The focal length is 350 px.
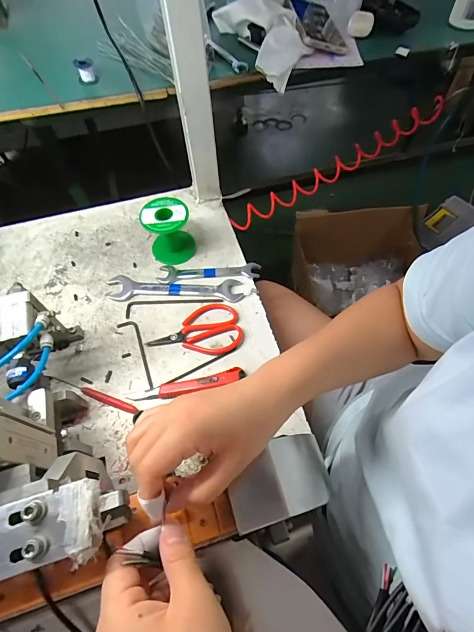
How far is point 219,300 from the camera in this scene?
53.1cm

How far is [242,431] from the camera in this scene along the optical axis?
9.33 inches

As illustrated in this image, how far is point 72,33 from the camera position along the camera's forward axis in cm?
62.0

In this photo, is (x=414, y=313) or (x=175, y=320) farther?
(x=175, y=320)

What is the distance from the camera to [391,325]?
33.4 cm

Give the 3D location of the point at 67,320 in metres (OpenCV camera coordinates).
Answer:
(-0.241, 0.008, 0.521)

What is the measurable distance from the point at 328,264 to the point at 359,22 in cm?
71.4

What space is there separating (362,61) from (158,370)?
0.58 meters

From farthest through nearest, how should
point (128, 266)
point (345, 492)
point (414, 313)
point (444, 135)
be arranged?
point (444, 135), point (128, 266), point (345, 492), point (414, 313)

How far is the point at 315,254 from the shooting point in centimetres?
118.6

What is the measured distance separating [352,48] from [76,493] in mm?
723

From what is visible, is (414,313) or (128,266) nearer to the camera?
(414,313)

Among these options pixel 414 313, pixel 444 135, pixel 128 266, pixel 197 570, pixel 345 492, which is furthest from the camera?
pixel 444 135

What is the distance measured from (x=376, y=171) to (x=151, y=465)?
67.19 inches

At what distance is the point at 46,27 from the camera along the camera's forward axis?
630 mm

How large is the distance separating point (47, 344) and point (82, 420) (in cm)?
11.3

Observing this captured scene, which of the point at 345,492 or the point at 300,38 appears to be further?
the point at 300,38

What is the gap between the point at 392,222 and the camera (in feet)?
3.70

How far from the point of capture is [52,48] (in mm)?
616

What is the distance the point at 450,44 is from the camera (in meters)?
0.65

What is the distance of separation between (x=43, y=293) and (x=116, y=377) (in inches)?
7.34

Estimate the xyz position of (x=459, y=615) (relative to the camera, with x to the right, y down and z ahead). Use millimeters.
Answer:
(119, 160, 171)

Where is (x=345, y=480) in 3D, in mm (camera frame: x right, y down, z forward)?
(117, 178, 365)
